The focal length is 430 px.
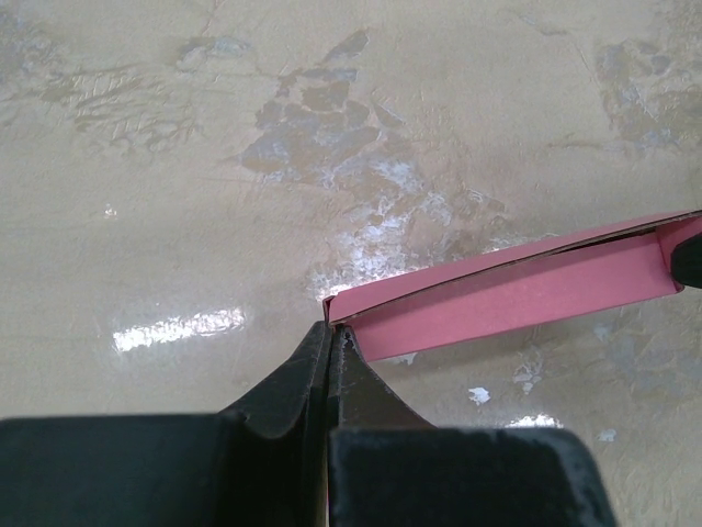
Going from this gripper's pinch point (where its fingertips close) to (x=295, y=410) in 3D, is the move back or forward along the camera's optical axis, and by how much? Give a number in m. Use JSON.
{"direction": "back", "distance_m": 0.069}

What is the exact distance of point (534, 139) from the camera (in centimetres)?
25.8

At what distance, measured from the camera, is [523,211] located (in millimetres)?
248

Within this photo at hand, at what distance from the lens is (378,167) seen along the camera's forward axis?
251 millimetres

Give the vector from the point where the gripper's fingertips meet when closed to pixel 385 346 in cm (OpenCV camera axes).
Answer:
(1.8, 0.4, 0.5)

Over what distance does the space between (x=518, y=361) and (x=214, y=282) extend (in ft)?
0.559

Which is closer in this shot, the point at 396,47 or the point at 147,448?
the point at 147,448

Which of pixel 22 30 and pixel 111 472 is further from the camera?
pixel 22 30

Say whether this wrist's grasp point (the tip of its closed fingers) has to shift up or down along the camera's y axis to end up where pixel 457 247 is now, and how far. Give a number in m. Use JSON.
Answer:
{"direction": "up", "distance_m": 0.035}

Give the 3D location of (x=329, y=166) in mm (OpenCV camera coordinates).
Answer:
(-17, -59, 250)

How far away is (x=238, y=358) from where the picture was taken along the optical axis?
226 mm

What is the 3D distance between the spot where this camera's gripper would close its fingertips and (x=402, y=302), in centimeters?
2.7

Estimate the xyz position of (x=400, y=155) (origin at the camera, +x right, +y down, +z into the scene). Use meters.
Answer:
(0.025, -0.066, 0.253)

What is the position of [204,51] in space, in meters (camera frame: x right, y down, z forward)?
(-0.096, -0.134, 0.264)

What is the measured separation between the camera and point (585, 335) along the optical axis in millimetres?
234

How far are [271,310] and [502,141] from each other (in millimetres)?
169

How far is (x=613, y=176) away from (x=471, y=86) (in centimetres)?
10.2

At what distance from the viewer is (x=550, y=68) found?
269 millimetres

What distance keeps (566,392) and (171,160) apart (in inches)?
10.07

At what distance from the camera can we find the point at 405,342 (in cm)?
15.3

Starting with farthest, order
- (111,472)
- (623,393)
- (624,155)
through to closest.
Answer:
(624,155) > (623,393) > (111,472)

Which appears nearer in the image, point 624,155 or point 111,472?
point 111,472

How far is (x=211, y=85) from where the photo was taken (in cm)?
25.9

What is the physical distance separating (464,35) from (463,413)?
23.0cm

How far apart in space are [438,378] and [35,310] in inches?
8.61

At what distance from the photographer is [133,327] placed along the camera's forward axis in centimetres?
22.7

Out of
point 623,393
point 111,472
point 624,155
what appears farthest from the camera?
point 624,155
